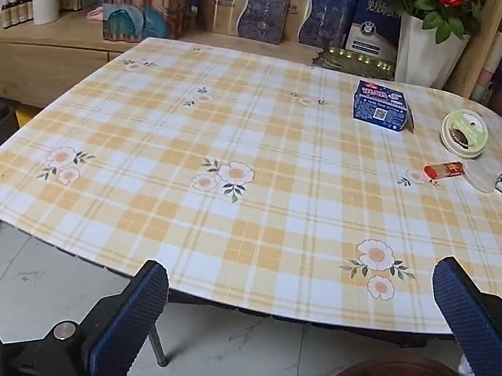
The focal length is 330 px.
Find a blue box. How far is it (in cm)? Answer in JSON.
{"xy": [379, 106], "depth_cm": 51.2}
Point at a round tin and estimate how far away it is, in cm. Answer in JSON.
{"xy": [464, 133], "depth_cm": 50.7}
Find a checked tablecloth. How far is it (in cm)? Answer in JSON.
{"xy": [247, 143], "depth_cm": 41.2}
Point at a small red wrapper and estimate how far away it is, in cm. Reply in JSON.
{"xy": [443, 170], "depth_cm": 45.0}
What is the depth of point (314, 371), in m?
0.64
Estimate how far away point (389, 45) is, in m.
0.93
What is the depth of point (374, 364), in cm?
36.7
